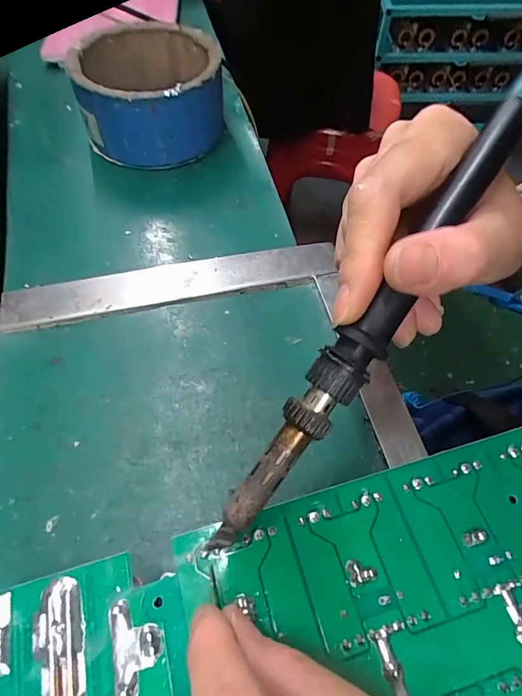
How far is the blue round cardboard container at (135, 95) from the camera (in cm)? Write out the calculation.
Endpoints: (64, 68), (221, 68)
True span ≈ 13.5 cm
Apparent span = 221 - 64 = 157 px
Focal length ≈ 410 px
Depth = focal length · true span / apparent span = 410 · 13.5 / 157 = 35.3 cm
